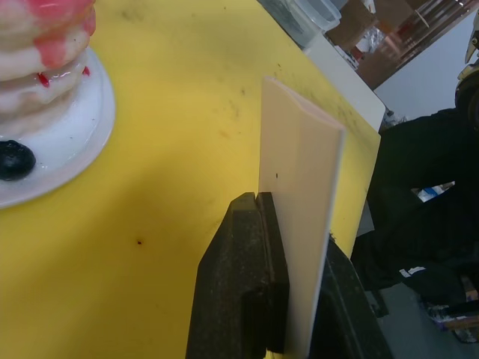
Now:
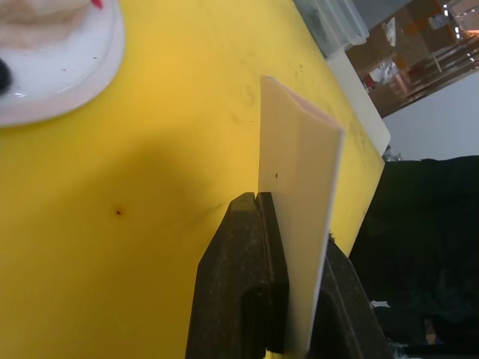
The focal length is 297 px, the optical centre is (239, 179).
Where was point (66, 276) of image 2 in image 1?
[109, 303]
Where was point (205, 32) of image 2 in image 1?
[182, 61]
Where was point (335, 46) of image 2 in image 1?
[311, 33]
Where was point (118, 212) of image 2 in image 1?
[139, 242]
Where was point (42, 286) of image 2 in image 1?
[93, 314]
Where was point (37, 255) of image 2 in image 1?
[83, 291]
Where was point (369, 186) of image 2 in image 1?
[367, 163]
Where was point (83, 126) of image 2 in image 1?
[96, 178]
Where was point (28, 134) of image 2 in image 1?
[55, 197]
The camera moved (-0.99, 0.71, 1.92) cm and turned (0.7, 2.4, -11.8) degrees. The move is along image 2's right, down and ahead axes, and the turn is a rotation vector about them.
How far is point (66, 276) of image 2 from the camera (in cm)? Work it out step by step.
In image 1: (109, 303)
Lens distortion: small
Without the rotation = (109, 303) rotated by (-0.7, -2.4, 11.8) degrees = (70, 279)
Parallax in x = 70 - 66 = 4 px, too small to triangulate
Depth by eye: about 8.6 cm
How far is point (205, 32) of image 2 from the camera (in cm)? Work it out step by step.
In image 1: (182, 61)
Lens distortion: small
Without the rotation = (182, 61) rotated by (-0.7, -2.4, 11.8) degrees = (195, 54)
Parallax in y = 54 - 32 = 22 px
Pixels from centre = 54 - 179 = -125 px
Depth = (focal length * move down - pixels from centre * move ahead) / parallax = (297 * 0.71 - (-125) * 1.92) / 22 = (210.87 - (-240)) / 22 = 450.87 / 22 = 20.5 cm
